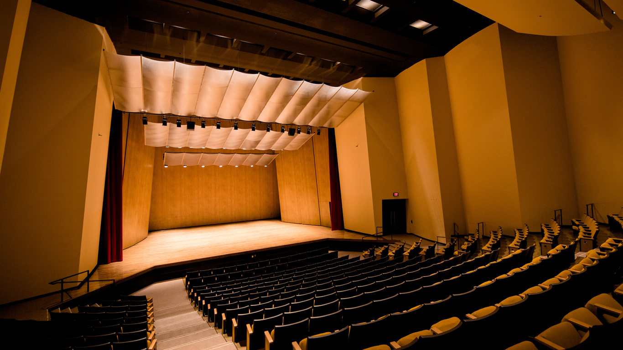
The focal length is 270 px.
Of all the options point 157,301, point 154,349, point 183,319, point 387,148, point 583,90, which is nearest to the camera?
point 154,349

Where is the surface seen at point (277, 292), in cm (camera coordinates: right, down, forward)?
(-74, 257, 587)

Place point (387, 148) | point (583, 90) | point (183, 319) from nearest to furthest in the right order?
point (183, 319) < point (583, 90) < point (387, 148)

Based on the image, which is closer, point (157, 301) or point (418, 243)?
point (157, 301)

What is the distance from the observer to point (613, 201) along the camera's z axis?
8.83 m

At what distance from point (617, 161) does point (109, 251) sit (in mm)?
17433

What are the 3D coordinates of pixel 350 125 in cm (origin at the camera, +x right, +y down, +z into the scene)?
(205, -263, 1430)

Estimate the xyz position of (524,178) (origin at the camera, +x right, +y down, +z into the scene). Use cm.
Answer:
(766, 12, 966)

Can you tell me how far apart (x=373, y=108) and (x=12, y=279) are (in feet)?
44.7

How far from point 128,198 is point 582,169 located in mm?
18723

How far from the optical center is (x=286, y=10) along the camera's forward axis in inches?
343

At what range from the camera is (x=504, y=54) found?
32.2 feet

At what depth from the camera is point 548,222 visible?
9766mm

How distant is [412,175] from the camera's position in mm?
12953

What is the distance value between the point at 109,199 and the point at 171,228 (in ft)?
33.4

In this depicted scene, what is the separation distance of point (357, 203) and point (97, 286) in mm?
10791

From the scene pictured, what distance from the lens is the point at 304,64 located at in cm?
1273

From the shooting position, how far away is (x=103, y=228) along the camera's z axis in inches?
378

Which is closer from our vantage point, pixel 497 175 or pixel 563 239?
pixel 563 239

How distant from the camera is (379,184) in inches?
512

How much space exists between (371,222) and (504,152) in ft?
20.2

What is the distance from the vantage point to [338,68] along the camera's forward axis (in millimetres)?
13523

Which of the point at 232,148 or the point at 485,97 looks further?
the point at 232,148
